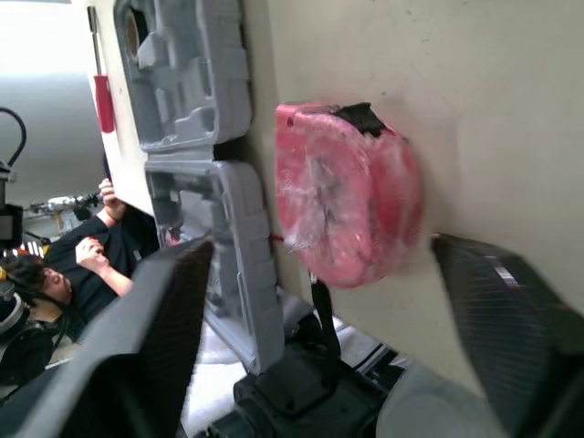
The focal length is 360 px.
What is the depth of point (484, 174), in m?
0.09
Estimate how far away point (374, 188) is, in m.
0.10
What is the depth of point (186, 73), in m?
0.22
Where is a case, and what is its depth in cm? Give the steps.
Location: (202, 198)
Edges: (199, 161), (240, 359)
Span in pixels = √((240 - 199)² + (359 - 161)²) = 202 px
Physical span ≈ 11.7 cm
Depth = focal length × physical span / span in pixels = 360 × 11.7 / 202 = 20.9 cm
